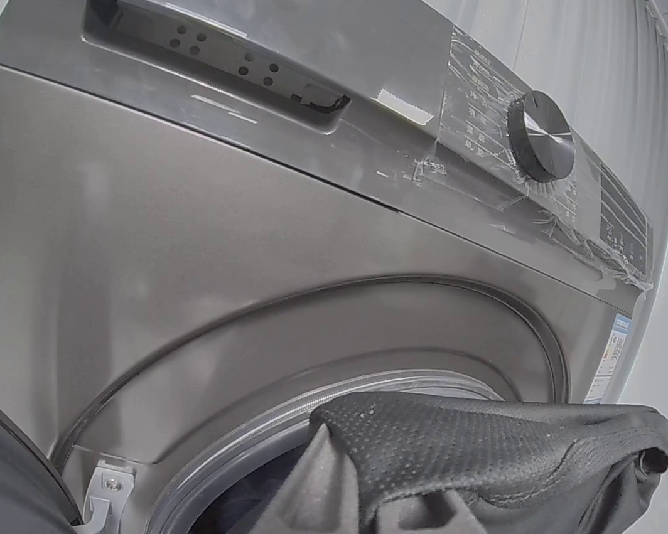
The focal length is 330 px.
### Which one is closer to the lens, pixel (x=159, y=437) or pixel (x=329, y=56), in this image?
Pixel (x=329, y=56)

### Estimate the distance between the camera and pixel (x=382, y=68).
5.1 in

### Quick one: depth of pixel (x=306, y=80)?
4.8 in

### For this photo, is pixel (x=249, y=162) or pixel (x=459, y=127) closer to the camera?
Pixel (x=249, y=162)

### Find the distance between pixel (x=159, y=437) and pixel (x=459, y=127).
8.8 in

### Could you work out the distance between pixel (x=382, y=68) and pixel (x=249, y=162)?
2.9 in

### How far is pixel (x=307, y=122) from me, looking through this camera?
5.2 in

### Distance of pixel (x=306, y=80) relative to pixel (x=307, y=122)?
0.7 in

